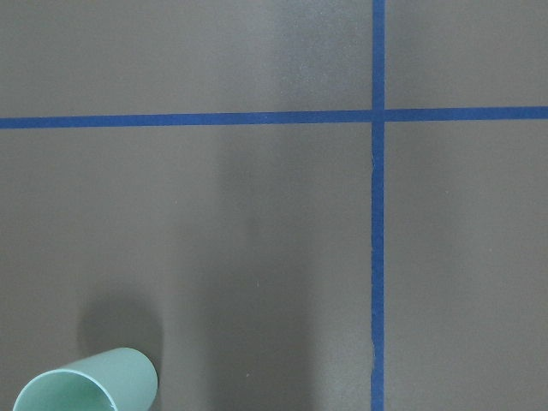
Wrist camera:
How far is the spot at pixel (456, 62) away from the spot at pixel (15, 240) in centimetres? 41.2 cm
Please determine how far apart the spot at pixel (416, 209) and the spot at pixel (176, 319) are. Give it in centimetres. 22.0 cm
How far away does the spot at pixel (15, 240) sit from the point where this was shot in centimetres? 35.7 cm
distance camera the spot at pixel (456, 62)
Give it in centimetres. 32.1 cm
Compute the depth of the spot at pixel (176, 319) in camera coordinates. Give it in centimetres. 33.7 cm
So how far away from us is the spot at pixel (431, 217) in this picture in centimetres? 31.8 cm
